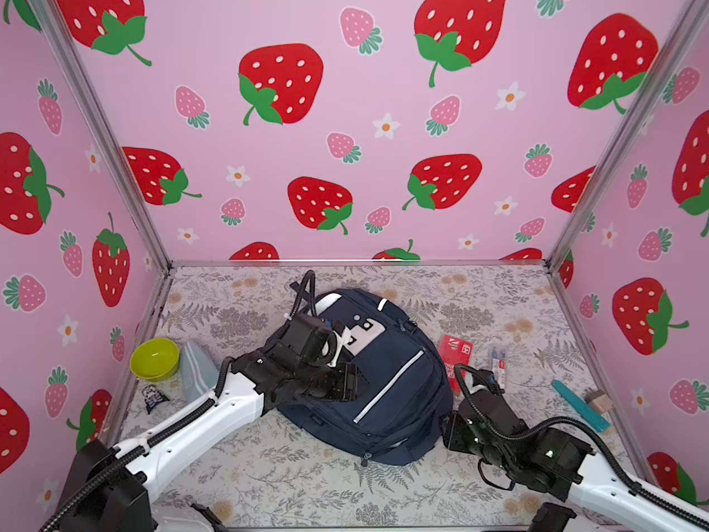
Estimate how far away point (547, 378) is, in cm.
99.5
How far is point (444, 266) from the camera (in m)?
1.248
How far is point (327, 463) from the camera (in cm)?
86.8
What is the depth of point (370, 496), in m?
0.824
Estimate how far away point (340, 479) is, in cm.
84.6
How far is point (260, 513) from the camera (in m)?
0.807
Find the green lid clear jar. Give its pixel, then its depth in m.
(165, 357), 0.995 m
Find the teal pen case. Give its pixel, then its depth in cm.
(566, 393), 96.9 cm
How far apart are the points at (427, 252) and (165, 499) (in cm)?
94.6
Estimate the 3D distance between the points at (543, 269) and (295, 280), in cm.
75.3
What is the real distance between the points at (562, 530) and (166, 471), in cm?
60.3
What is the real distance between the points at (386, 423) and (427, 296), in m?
0.445
